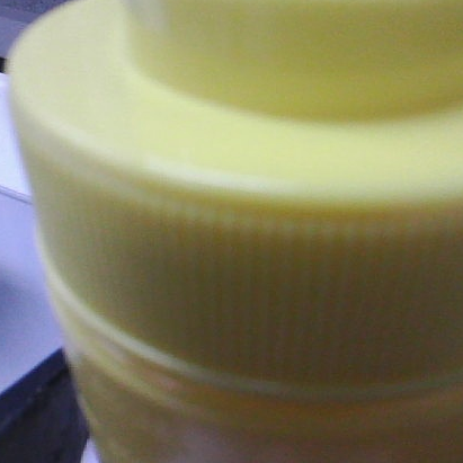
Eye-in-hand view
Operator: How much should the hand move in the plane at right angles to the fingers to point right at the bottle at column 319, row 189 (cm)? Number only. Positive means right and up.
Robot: (0.6, 5.0)
